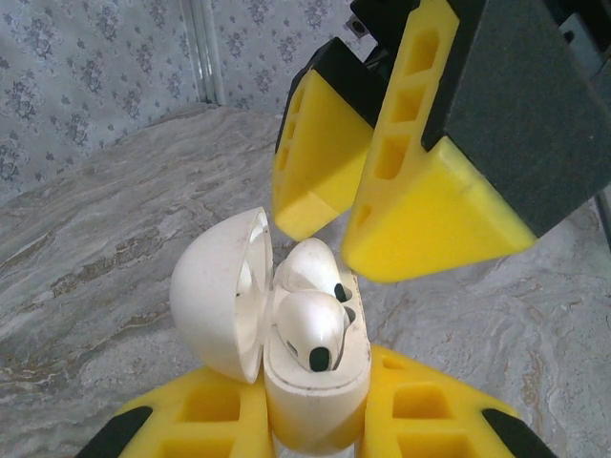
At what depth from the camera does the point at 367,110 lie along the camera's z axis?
15.3 centimetres

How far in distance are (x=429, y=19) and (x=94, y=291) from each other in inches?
14.94

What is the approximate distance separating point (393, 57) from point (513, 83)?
0.261ft

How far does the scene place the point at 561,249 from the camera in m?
0.402

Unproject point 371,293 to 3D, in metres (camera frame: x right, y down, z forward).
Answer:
(0.059, 0.061, 0.356)

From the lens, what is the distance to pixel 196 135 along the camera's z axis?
634 millimetres

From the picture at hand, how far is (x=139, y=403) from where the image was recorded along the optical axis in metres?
0.064

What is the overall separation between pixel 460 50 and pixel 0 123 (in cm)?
60.4

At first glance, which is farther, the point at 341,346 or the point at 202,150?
the point at 202,150

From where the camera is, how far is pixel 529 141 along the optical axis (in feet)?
0.239

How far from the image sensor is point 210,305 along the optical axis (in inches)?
2.42

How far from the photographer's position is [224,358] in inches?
2.46

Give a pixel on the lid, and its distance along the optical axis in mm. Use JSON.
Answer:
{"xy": [215, 296], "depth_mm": 62}

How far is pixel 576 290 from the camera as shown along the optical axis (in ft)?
1.169

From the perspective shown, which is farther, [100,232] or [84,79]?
[84,79]

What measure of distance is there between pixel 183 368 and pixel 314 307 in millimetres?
266

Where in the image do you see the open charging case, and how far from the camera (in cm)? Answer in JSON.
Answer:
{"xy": [315, 409], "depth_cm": 6.3}

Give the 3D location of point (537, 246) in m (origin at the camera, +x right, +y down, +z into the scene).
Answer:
(0.248, 0.019, 0.407)

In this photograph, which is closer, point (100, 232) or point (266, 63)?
point (100, 232)
